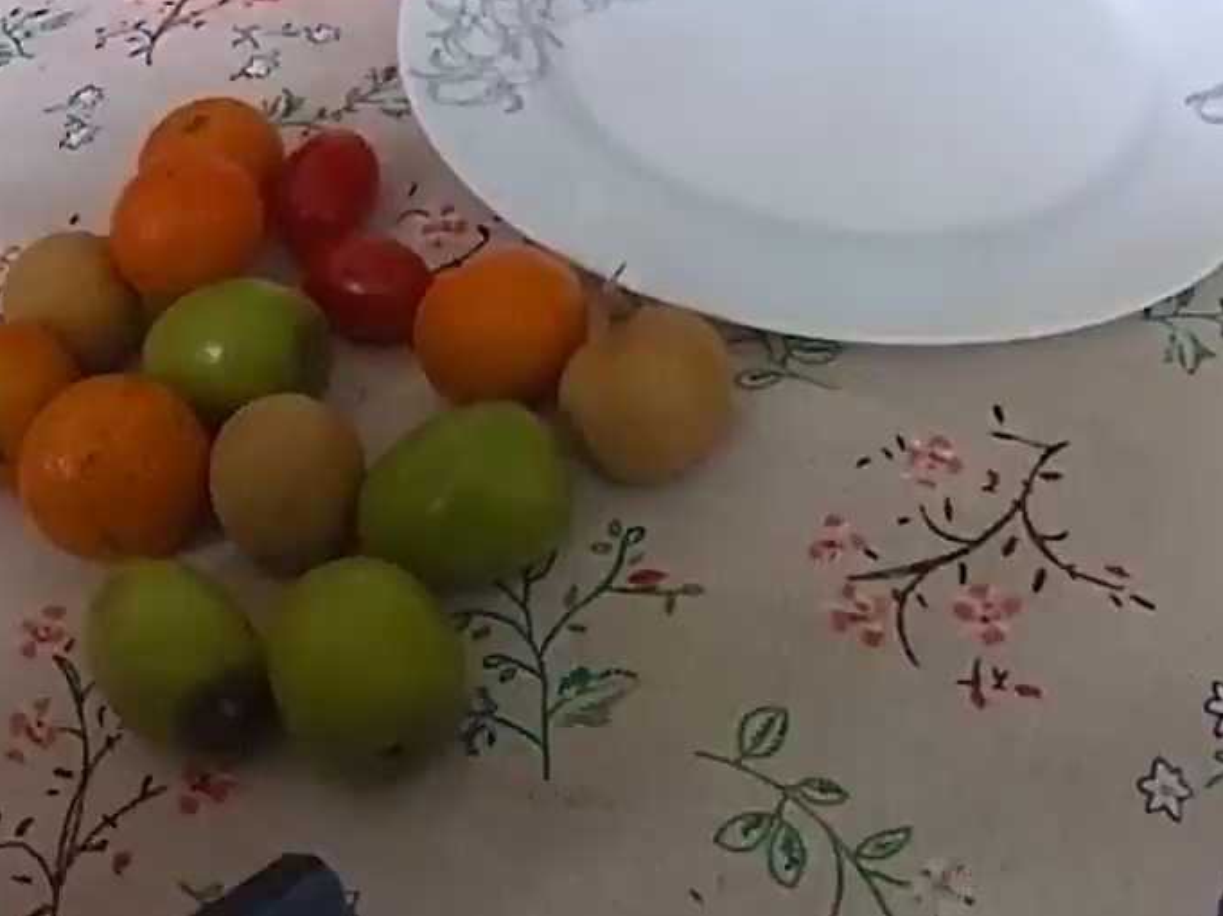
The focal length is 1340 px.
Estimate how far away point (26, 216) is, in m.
0.265
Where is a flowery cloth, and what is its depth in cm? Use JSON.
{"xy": [823, 843], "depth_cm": 19.7}
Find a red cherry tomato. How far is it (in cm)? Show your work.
Pixel: (365, 275)
Edge pixels: (343, 337), (380, 236)
Size in the image = √((380 - 343)² + (337 - 236)²) = 108 px
True size ≈ 2.0 cm
Distance from the camera = focal length · true size / size in the image = 1340 · 2.0 / 108 = 24.8 cm
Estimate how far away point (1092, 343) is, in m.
0.256
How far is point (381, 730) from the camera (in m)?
0.185
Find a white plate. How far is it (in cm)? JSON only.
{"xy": [814, 65], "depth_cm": 29.0}
